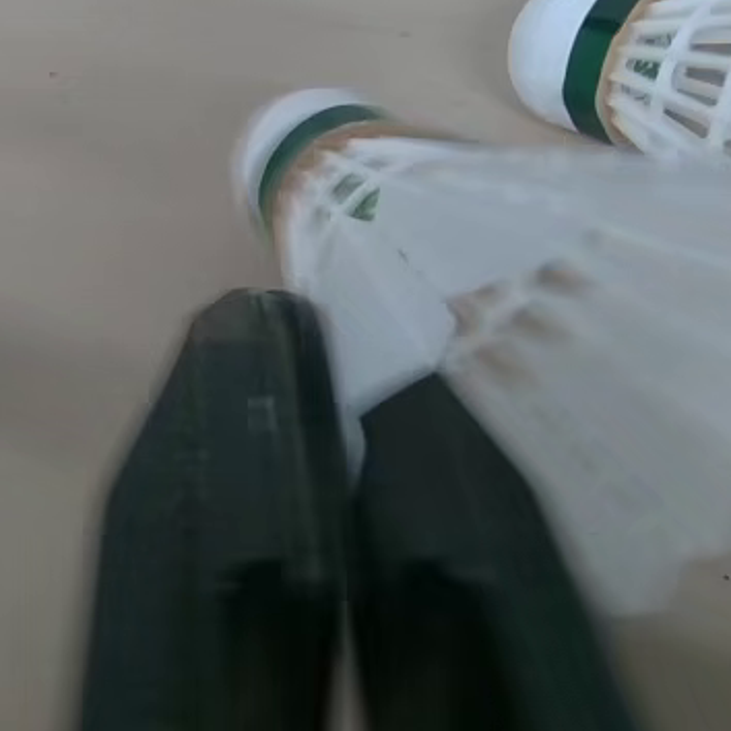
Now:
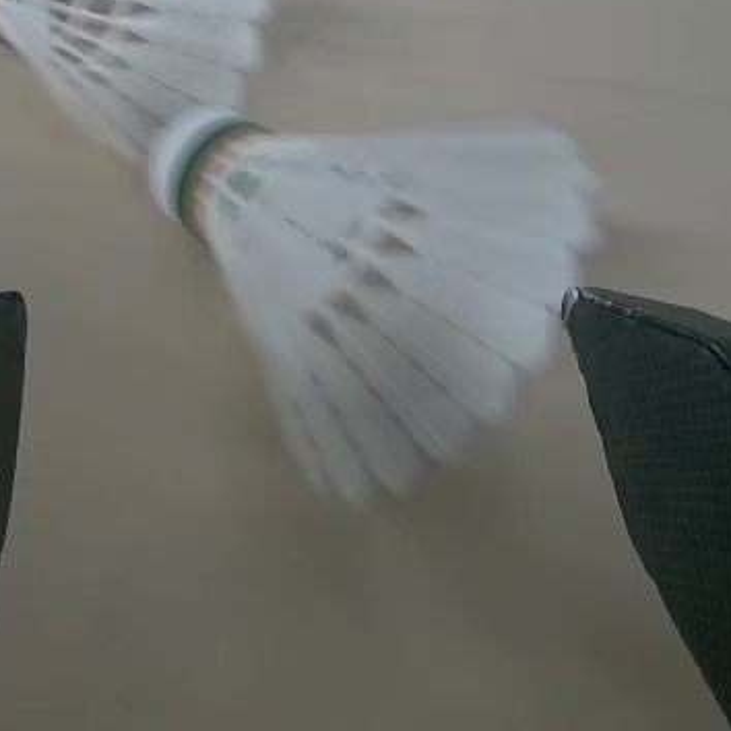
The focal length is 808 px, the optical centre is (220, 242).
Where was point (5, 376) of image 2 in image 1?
on the gripper
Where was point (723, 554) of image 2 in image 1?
on the gripper
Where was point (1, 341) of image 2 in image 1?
on the gripper
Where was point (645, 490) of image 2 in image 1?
on the gripper
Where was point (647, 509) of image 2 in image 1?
on the gripper
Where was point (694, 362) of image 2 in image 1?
on the gripper
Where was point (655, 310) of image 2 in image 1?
on the gripper
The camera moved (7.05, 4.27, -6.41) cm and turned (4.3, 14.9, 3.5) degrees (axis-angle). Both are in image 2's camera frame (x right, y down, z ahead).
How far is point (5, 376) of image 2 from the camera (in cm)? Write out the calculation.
Same point in image 1: it moves with the camera, so can't triangulate
Depth by eye ~ 9.0 cm
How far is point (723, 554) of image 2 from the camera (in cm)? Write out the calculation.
Same point in image 1: it moves with the camera, so can't triangulate
Depth by eye ~ 7.0 cm
